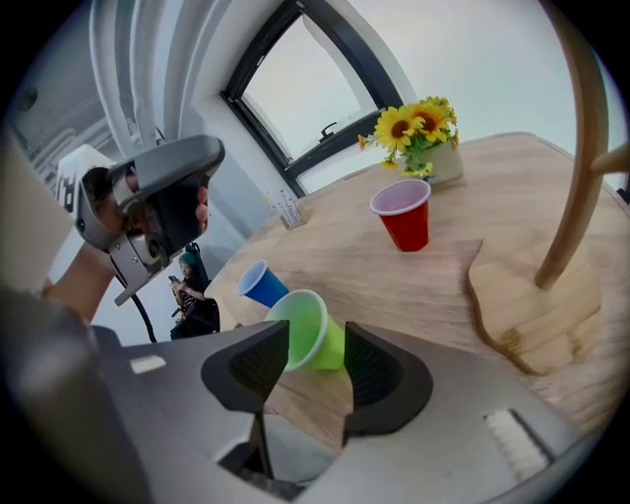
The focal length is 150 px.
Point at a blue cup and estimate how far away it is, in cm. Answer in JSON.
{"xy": [261, 286], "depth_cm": 22.3}
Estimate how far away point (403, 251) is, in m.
0.194
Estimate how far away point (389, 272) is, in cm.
18.6
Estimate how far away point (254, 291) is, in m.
0.219
